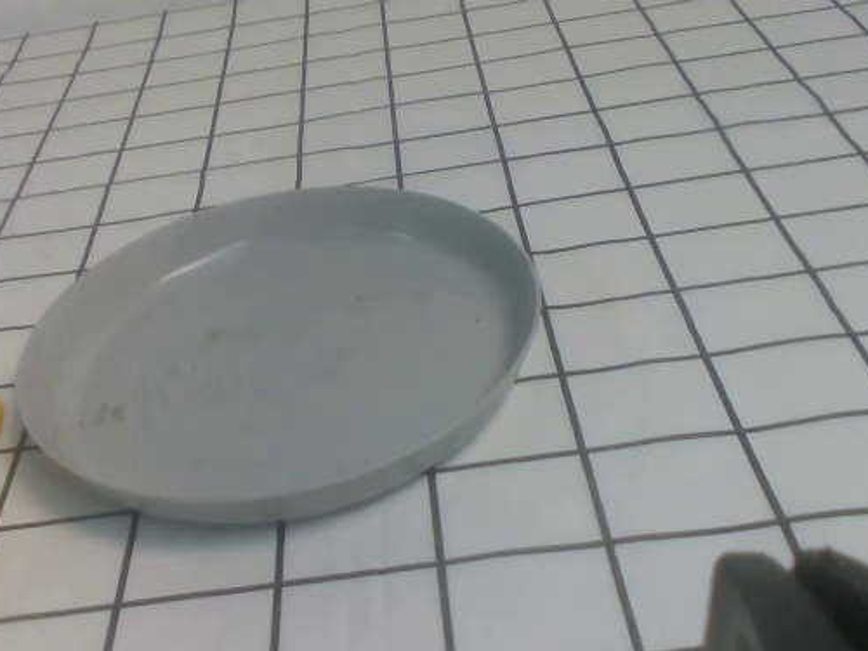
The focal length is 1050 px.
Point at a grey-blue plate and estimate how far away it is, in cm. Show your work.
Location: (269, 346)
Edge pixels: (15, 391), (539, 323)
Size in pixels = sqrt((539 - 15)^2 + (391 - 323)^2) = 528 px
Actual size: about 18.7 cm
Distance from the camera = focal length * actual size / size in pixels = 1050 * 18.7 / 528 = 37.2 cm
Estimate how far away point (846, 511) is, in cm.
30.3
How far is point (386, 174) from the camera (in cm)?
50.5
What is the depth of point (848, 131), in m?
0.47
